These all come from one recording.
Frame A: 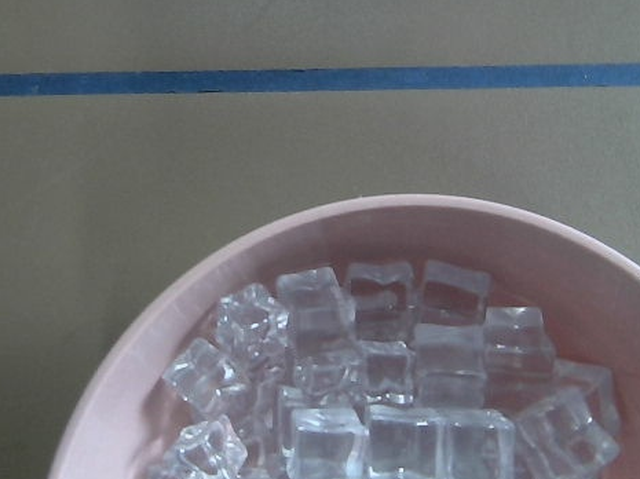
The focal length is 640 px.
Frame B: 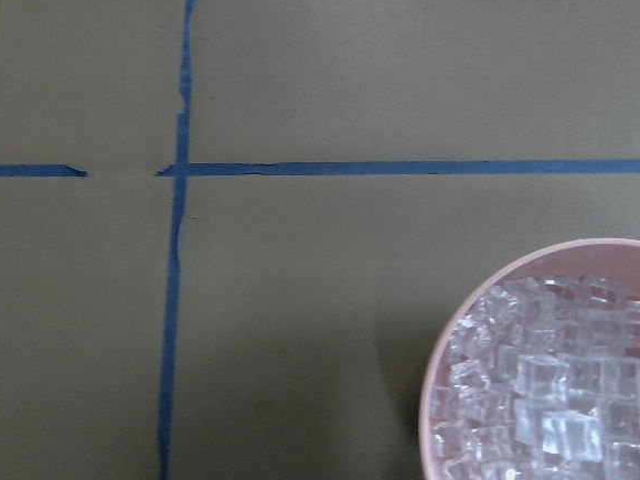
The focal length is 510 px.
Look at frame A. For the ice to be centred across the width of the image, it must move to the right.
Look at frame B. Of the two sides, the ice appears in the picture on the right.
